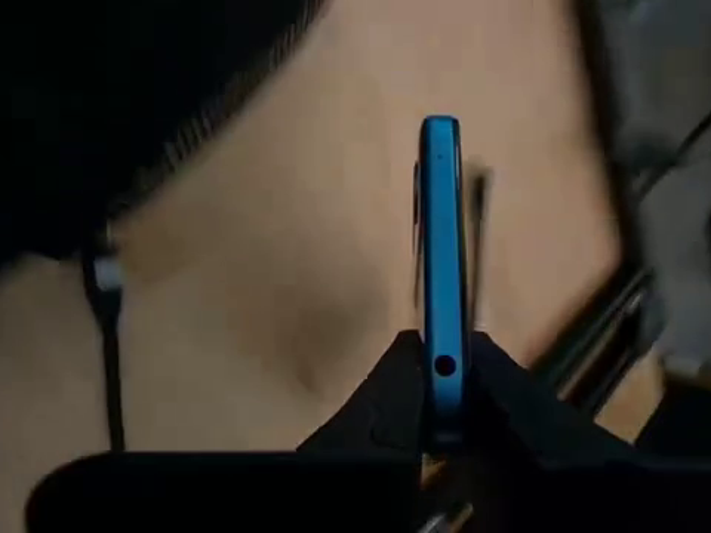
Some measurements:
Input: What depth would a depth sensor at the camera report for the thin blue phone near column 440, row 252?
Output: around 9.0cm
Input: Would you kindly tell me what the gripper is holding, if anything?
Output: The gripper is holding a slim blue object that looks like a phone seen from its edge.
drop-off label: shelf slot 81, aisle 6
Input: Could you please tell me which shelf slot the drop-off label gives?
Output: Shelf slot 81
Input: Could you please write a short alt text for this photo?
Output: A dark gripper holds a slim blue phone edge-on above a light brown surface in dim light.
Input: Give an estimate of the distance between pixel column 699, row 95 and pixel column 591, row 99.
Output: around 292.2cm
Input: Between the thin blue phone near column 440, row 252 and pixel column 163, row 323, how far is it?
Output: around 16.0cm
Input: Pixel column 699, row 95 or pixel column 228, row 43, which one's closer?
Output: pixel column 228, row 43
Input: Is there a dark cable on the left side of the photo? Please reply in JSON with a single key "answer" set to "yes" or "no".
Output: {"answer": "yes"}
